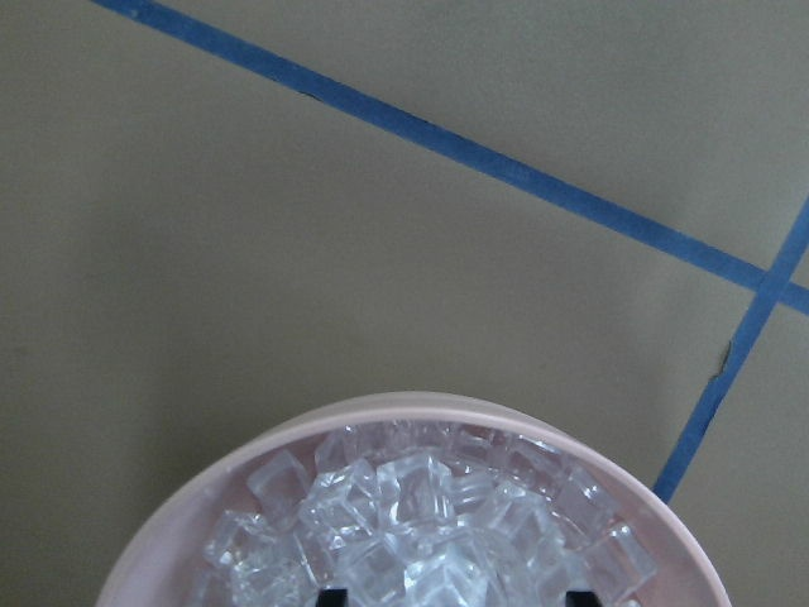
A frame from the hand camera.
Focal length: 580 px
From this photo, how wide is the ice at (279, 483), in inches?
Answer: 0.9
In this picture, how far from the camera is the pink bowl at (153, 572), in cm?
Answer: 19.5
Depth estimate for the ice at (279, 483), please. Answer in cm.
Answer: 22.1
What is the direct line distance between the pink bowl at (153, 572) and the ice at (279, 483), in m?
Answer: 0.050
